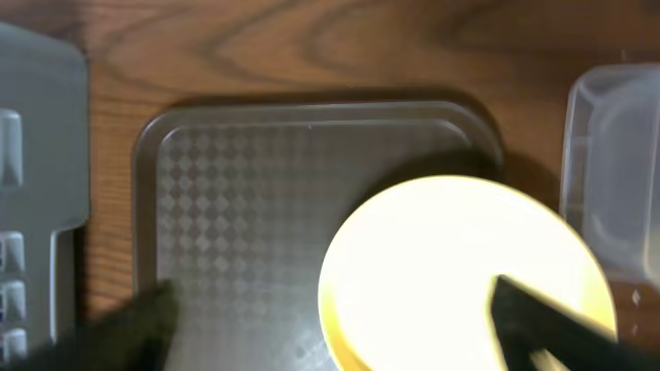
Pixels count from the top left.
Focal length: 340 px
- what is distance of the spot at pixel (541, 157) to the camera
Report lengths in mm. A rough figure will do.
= 240
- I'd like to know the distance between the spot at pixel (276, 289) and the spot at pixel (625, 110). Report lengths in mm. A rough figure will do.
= 290
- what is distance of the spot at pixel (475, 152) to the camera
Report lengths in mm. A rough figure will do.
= 249
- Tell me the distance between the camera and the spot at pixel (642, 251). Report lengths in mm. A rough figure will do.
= 227
